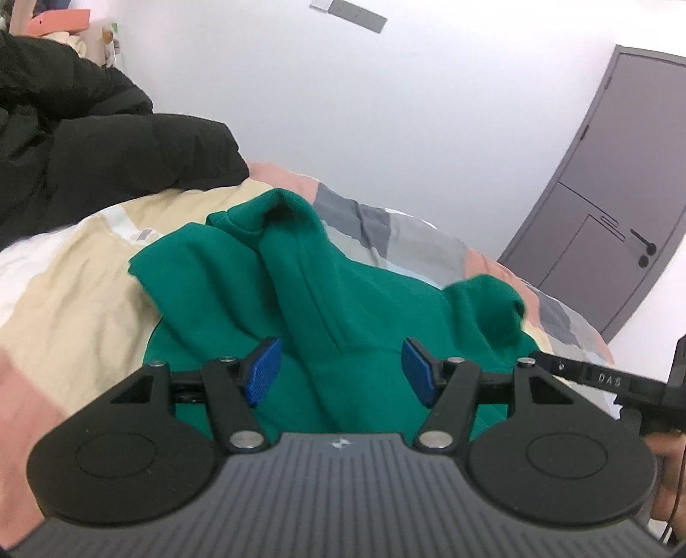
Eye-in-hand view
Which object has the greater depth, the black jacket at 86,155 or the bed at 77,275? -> The black jacket.
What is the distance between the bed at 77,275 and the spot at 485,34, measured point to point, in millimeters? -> 1777 mm.
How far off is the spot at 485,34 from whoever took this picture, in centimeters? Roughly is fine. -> 114 cm.
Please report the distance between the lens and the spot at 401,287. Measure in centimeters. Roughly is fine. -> 39 cm.
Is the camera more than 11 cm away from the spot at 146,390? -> No.
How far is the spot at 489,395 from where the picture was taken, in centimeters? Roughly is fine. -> 9 cm.
